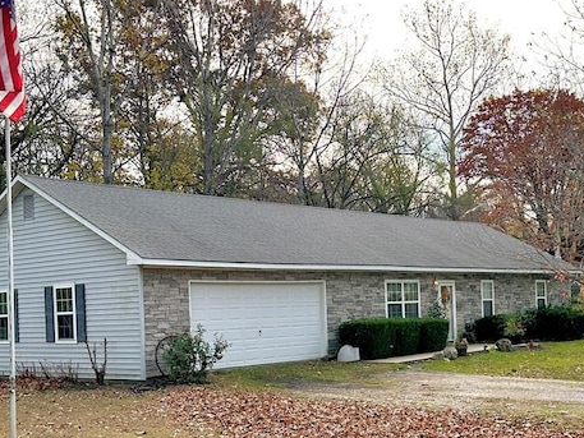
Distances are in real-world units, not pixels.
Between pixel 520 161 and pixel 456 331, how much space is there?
36.5 ft

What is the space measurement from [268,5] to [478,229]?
1148cm

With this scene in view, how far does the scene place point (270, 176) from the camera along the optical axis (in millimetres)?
34699

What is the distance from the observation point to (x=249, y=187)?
3450 centimetres

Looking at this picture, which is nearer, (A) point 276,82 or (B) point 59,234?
(B) point 59,234

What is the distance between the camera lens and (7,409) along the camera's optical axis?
1281 centimetres

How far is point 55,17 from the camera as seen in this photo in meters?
28.4

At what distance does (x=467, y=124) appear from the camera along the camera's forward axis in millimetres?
36835

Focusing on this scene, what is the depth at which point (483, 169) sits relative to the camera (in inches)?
1381

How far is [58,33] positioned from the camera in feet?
95.6

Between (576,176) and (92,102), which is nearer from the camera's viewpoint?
(576,176)

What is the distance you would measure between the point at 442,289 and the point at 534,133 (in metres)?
11.6

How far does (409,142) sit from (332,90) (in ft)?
15.0

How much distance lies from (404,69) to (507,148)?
21.0 ft

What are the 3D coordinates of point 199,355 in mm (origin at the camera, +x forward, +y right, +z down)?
(14796, -1724, 2562)

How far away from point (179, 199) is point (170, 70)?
13236 mm

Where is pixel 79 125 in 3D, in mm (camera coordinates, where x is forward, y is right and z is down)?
(29885, -8017, -3526)

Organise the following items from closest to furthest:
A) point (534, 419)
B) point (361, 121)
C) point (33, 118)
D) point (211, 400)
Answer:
point (534, 419) → point (211, 400) → point (33, 118) → point (361, 121)

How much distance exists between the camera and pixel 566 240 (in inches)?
779

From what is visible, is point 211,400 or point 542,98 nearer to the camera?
point 211,400

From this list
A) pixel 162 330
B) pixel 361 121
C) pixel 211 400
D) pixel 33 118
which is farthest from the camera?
pixel 361 121

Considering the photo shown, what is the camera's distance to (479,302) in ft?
80.3

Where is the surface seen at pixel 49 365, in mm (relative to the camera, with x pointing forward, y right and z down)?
(16475, -5100, 3086)
